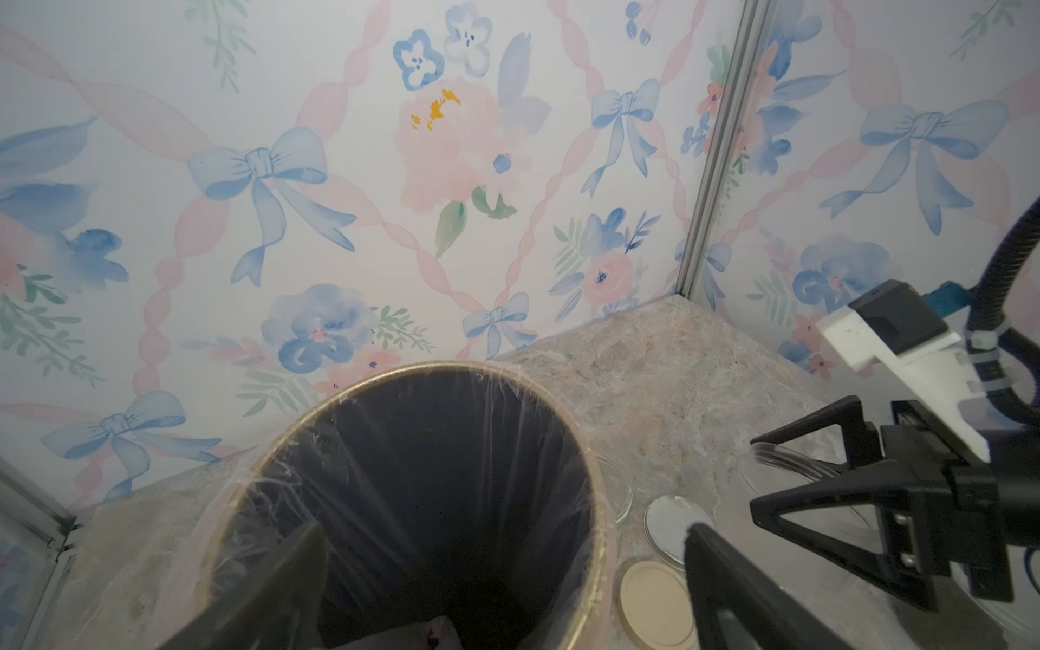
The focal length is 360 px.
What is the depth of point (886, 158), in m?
0.536
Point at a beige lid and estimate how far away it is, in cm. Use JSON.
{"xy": [655, 610], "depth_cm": 37.9}
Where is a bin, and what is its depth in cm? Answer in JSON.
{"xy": [442, 470], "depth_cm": 32.5}
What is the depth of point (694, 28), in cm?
60.6
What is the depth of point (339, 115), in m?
0.447
